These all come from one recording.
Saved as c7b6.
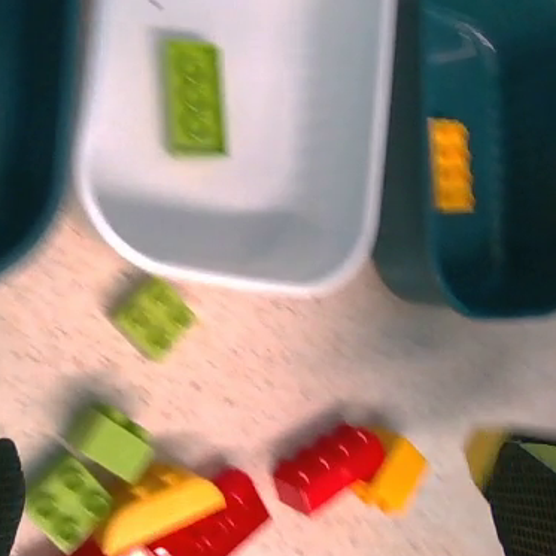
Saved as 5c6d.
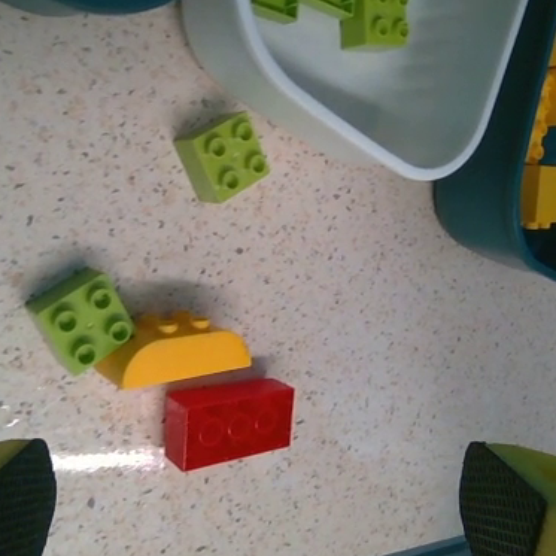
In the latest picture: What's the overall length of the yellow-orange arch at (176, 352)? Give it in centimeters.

6.0 cm

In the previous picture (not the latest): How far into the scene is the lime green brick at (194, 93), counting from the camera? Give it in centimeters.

32.3 cm

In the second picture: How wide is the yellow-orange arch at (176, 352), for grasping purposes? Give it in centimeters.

2.8 cm

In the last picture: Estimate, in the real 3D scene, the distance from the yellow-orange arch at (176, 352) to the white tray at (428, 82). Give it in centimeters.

20.2 cm

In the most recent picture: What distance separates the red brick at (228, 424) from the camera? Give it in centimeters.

27.7 cm

